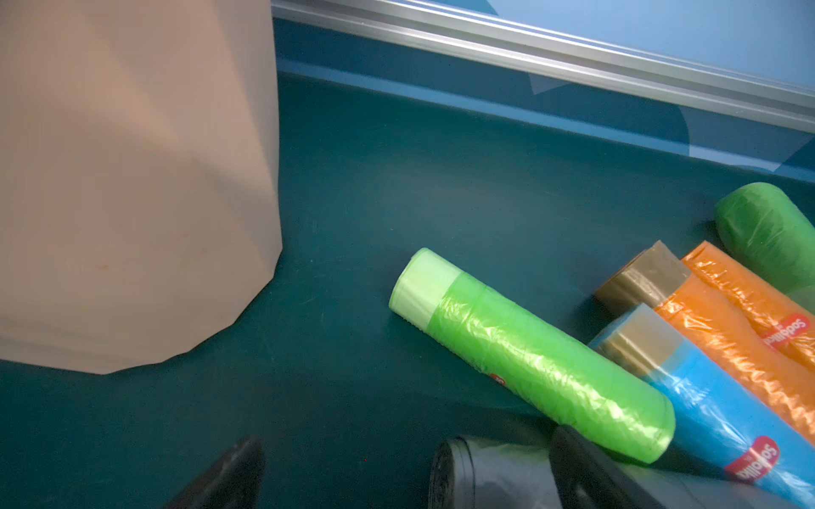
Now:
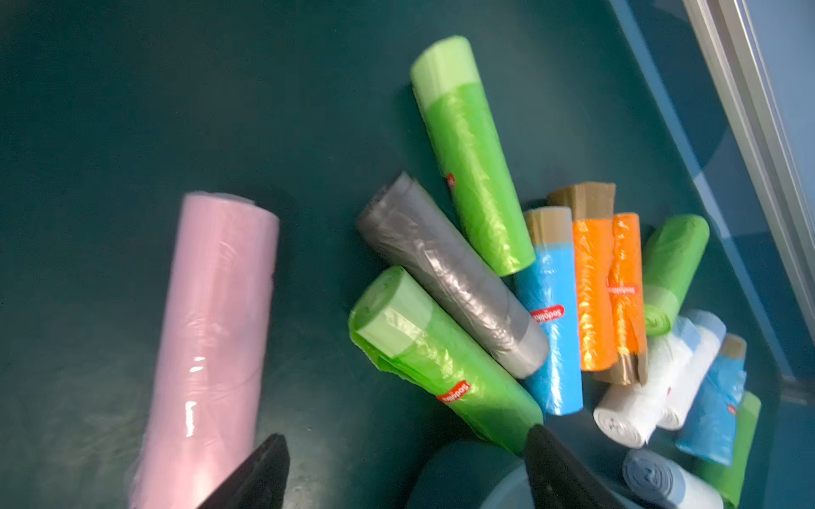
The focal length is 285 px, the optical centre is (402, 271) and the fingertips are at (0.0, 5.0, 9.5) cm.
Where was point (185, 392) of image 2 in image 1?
out of view
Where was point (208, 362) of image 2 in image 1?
out of view
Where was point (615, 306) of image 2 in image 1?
[801, 357]
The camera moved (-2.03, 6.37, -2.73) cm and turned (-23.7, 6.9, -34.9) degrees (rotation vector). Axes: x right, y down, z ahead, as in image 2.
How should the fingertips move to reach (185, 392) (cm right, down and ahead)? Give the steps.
In image 1: out of view, so can't triangulate
Estimated depth ~ 11.4 cm
Right of the camera ~ -8.7 cm
Down from the camera ~ 4.5 cm
From the fingertips = (right, down, depth) - fingertips = (-8.7, 4.5, 11.4) - (0.0, 5.0, 9.5) = (-8.7, -0.5, 1.9) cm
Between the fingers? no
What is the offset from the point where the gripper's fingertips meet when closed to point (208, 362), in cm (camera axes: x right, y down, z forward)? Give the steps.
In image 1: out of view, so can't triangulate
Estimated depth ~ 11.7 cm
Right of the camera ~ -8.0 cm
Down from the camera ~ 3.5 cm
From the fingertips = (right, down, depth) - fingertips = (-8.0, 3.5, 11.7) - (0.0, 5.0, 9.5) = (-8.0, -1.5, 2.2) cm
Between the fingers? no
